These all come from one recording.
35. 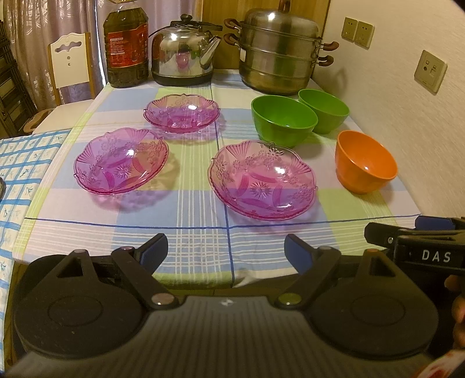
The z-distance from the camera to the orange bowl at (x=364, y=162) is 427 mm.
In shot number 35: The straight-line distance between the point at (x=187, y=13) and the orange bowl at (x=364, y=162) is 1572 mm.
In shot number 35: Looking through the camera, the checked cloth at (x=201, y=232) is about 319 mm away.
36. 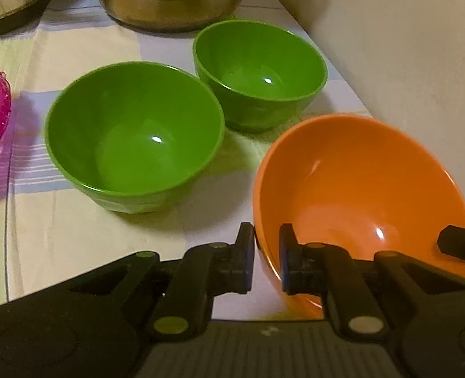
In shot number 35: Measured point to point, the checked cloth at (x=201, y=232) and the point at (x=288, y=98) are 382 mm apart.
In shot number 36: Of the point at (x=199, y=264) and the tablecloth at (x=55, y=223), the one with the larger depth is the tablecloth at (x=55, y=223).
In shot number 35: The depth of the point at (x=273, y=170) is 412 mm.
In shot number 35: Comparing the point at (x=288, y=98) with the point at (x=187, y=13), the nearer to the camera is the point at (x=288, y=98).
